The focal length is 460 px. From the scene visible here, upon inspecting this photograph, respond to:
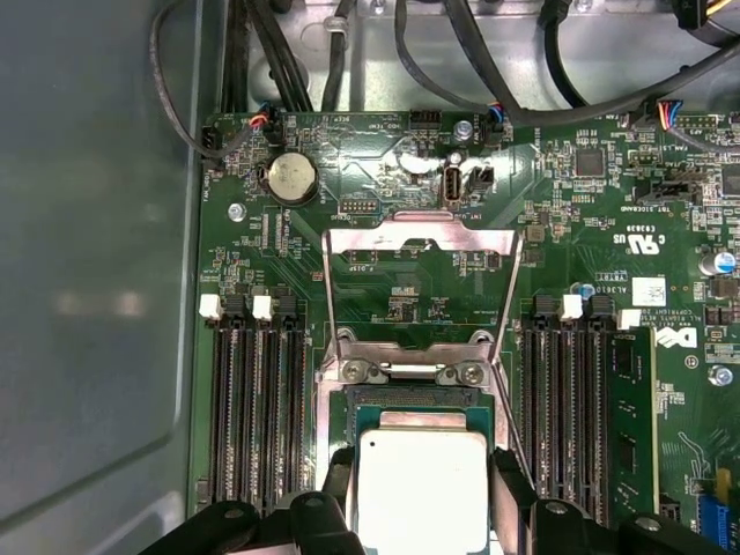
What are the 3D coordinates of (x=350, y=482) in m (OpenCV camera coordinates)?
(-0.005, 0.057, 0.133)

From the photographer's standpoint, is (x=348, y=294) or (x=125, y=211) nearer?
(x=125, y=211)

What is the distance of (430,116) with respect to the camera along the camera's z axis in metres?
0.19

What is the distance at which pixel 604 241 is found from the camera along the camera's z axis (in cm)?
18.4

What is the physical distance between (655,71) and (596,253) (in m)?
0.09

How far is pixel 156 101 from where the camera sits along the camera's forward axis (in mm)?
163

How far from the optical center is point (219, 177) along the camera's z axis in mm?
195

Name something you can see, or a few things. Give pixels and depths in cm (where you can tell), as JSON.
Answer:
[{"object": "cpu cover", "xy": [419, 239]}, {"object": "square black CPU socket", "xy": [411, 399], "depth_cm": 15.9}]

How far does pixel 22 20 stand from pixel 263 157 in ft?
0.32

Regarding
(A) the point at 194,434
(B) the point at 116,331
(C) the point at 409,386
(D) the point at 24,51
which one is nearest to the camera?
(D) the point at 24,51

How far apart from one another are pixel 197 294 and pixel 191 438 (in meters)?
0.06

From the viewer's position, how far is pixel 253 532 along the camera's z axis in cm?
10.0

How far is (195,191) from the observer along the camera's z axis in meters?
0.19

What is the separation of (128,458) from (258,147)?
128 mm

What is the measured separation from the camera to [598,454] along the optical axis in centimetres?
17.4

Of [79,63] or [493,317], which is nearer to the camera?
[79,63]

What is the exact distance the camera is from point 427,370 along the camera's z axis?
17.7 centimetres

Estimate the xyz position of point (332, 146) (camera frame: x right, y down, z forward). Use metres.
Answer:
(-0.015, -0.059, 0.193)
